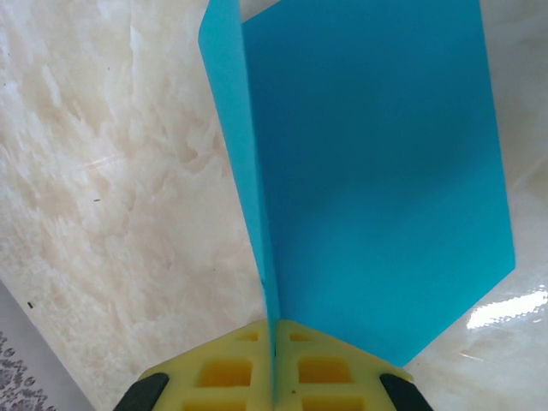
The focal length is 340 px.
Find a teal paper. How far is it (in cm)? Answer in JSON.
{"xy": [366, 151], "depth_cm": 11.1}
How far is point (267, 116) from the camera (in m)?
0.125
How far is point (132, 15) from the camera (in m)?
0.148
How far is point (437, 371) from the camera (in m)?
0.130
